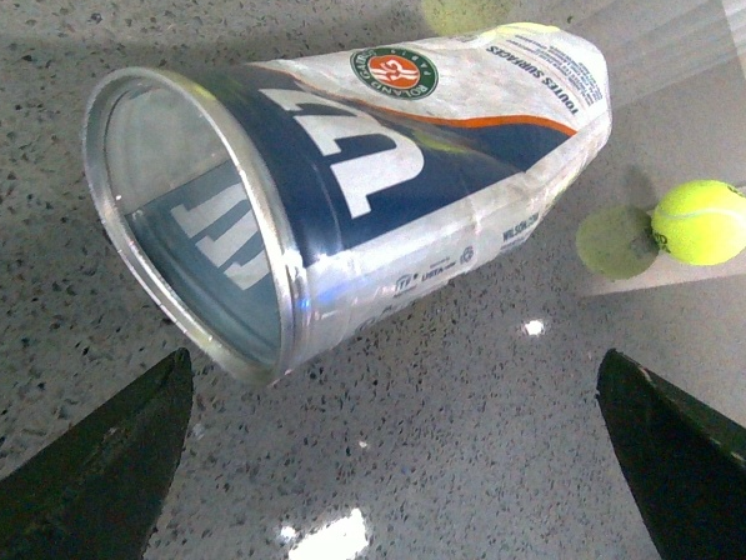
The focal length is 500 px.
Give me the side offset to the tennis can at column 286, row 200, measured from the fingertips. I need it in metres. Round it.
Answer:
Probably 0.02 metres left.
